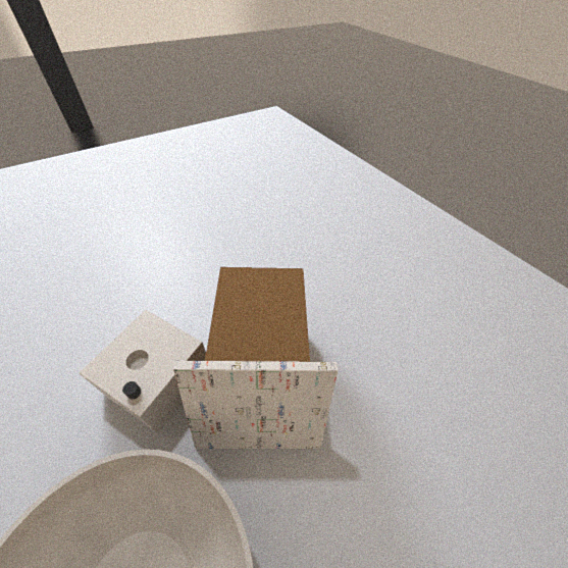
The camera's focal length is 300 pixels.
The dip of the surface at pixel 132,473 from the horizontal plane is 53 degrees.
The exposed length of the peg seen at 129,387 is 10 millimeters.
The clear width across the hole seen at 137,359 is 19 millimeters.
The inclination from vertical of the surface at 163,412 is 0 degrees.
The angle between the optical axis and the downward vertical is 39 degrees.
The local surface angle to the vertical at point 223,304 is 90 degrees.
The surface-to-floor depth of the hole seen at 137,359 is 9 millimeters.
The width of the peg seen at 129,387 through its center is 11 millimeters.
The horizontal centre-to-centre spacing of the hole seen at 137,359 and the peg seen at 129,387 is 30 millimeters.
